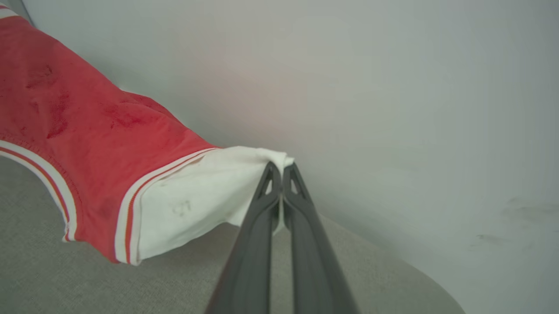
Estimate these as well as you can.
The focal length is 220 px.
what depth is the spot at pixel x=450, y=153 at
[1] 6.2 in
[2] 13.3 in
[2]

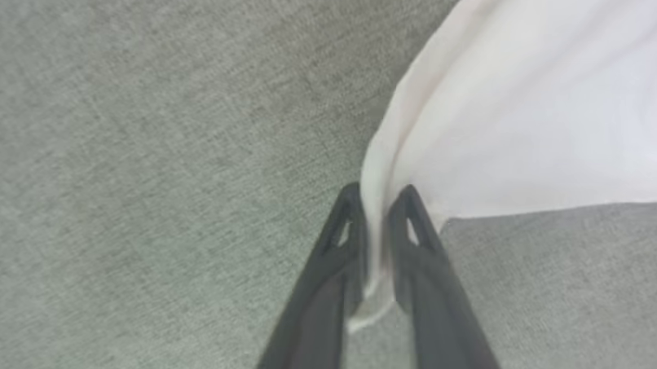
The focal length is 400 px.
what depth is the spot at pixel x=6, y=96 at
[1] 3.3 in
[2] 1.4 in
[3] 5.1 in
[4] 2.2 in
[3]

